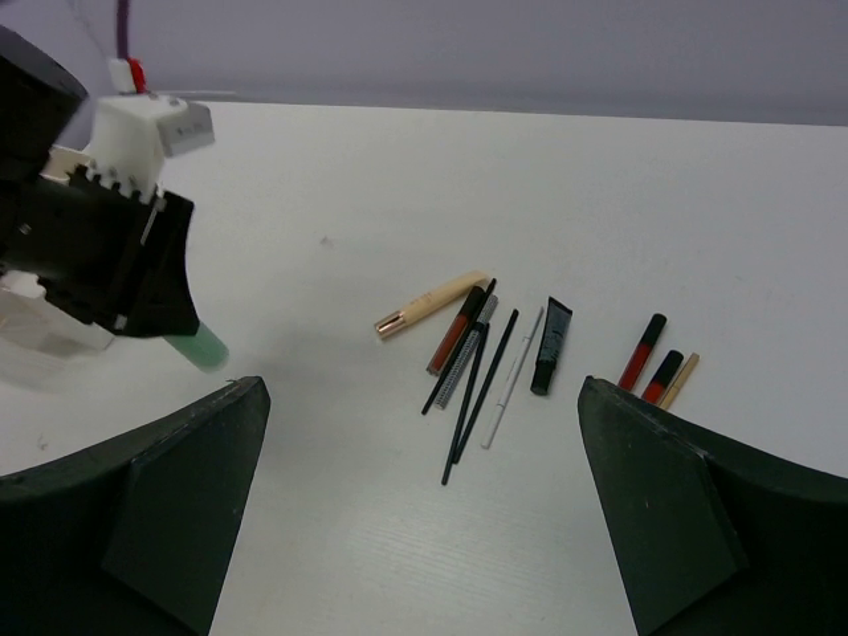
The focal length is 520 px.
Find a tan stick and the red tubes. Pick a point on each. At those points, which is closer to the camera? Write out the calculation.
Tan stick: at (431, 304), depth ≈ 51.9 cm
Red tubes: at (643, 351), depth ≈ 45.7 cm
Comparison: 45.7 < 51.9
Closer: red tubes
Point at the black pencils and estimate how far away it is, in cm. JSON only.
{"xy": [482, 391], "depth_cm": 46.6}
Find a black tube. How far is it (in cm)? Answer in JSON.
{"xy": [551, 346], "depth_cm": 46.7}
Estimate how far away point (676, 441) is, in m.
0.09
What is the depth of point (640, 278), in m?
0.51
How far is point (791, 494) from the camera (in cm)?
6.4
